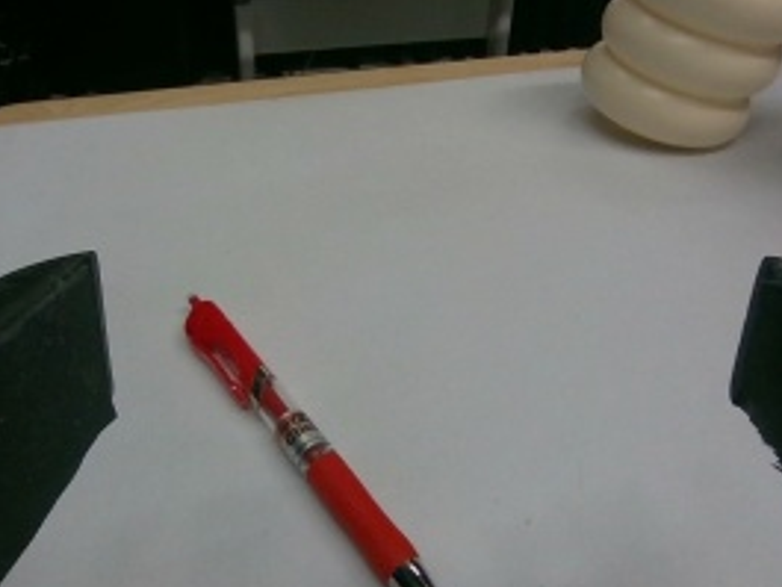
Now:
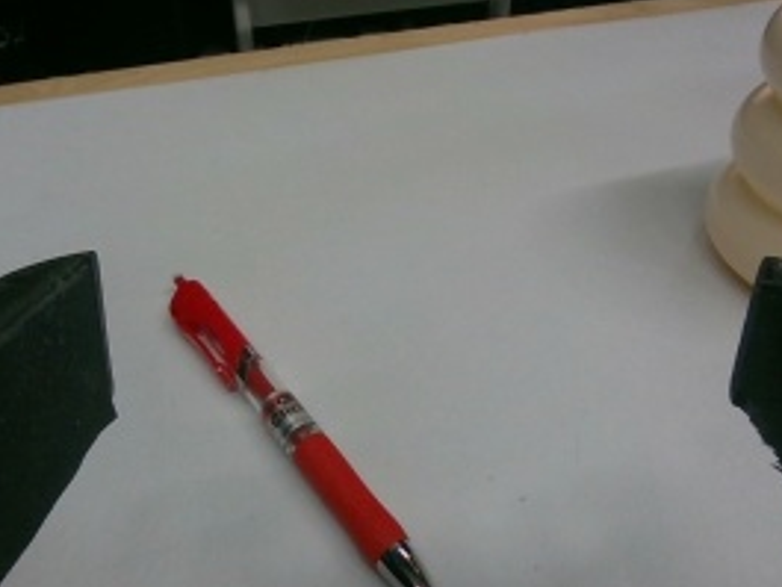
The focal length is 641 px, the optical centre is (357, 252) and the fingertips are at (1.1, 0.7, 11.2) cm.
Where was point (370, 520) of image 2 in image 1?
[381, 538]
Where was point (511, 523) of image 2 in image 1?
[518, 545]
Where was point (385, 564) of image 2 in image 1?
[396, 581]
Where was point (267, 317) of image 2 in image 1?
[276, 335]
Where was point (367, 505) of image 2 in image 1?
[378, 523]
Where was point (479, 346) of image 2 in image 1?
[484, 371]
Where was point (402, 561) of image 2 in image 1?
[414, 578]
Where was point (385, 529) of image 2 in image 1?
[396, 547]
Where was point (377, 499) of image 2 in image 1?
[388, 517]
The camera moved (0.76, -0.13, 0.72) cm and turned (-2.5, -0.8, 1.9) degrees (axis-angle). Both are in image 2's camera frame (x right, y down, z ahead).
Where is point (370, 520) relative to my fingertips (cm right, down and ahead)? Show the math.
In image 1: (381, 538)
Lens distortion: small
Without the rotation = (381, 538) rotated by (2.5, 0.8, -1.9) degrees = (398, 504)
Parallax in x = 398 - 370 = 28 px
Pixels from centre = 398 - 357 = 41 px
Depth = (focal length · move right - pixels from centre · move ahead) / parallax = (641 · 0.76 - 41 · 0.72) / 28 = (487.16 - 29.52) / 28 = 457.64 / 28 = 16.3 cm
Right of the camera = (x - centre x) · depth / focal length = (370 - 357) · 16.3 / 641 = 0.3 cm
Down from the camera = (y - centre y) · depth / focal length = (520 - 252) · 16.3 / 641 = 6.8 cm
From the fingertips = (right, down, depth) - fingertips = (0.3, 6.8, 16.3) - (1.1, 0.7, 11.2) = (-0.8, 6.1, 5.1) cm
Between the fingers? no
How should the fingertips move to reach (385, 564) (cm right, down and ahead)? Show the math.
In image 1: (396, 581)
Lens distortion: small
Without the rotation = (396, 581) rotated by (2.5, 0.8, -1.9) degrees = (414, 545)
Parallax in x = 414 - 385 = 29 px
Pixels from centre = 414 - 357 = 57 px
Depth = (focal length · move right - pixels from centre · move ahead) / parallax = (641 · 0.76 - 57 · 0.72) / 29 = (487.16 - 41.04) / 29 = 446.12 / 29 = 15.4 cm
Right of the camera = (x - centre x) · depth / focal length = (385 - 357) · 15.4 / 641 = 0.7 cm
Down from the camera = (y - centre y) · depth / focal length = (564 - 252) · 15.4 / 641 = 7.5 cm
From the fingertips = (right, down, depth) - fingertips = (0.7, 7.5, 15.4) - (1.1, 0.7, 11.2) = (-0.4, 6.8, 4.2) cm
Between the fingers? no
